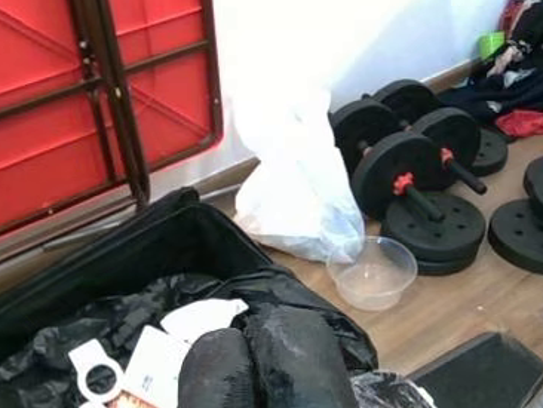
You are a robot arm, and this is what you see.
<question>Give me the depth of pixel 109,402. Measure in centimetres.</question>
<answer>83 centimetres</answer>
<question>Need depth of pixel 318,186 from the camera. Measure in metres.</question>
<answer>1.24 metres</answer>
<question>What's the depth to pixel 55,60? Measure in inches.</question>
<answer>39 inches</answer>
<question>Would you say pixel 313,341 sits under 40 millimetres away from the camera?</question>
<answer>no</answer>
